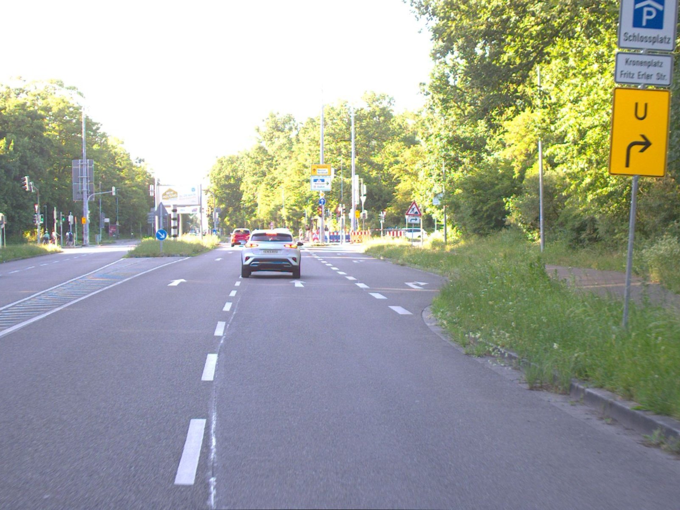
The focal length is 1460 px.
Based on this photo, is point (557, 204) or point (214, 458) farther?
point (557, 204)

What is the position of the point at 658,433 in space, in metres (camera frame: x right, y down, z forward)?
(2.39, 1.34, 11.00)

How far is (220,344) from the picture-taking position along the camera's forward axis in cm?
1870

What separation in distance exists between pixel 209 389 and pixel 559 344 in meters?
3.95

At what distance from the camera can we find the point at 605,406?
12.7 meters

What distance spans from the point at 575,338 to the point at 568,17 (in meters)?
19.0

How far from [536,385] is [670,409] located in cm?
352

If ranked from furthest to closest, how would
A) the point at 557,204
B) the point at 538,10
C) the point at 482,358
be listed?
the point at 557,204 > the point at 538,10 > the point at 482,358

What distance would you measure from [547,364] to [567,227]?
4203cm

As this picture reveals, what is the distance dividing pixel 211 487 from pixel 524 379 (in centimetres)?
722

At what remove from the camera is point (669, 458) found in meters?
10.0

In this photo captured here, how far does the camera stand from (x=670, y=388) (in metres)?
11.4

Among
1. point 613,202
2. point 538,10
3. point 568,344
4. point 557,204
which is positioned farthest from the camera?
point 557,204

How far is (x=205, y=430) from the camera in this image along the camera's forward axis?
35.5 feet

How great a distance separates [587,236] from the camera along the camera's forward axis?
178 ft

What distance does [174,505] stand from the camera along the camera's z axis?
25.9 feet

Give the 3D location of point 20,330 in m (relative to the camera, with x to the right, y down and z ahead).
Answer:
(-4.49, 1.06, 20.41)

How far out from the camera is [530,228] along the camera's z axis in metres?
69.7

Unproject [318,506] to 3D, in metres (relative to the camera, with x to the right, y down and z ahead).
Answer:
(-0.12, 1.37, 7.98)

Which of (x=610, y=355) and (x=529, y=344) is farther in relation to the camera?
(x=529, y=344)

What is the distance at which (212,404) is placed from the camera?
489 inches

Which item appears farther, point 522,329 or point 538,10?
point 538,10

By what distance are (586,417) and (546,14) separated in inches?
979
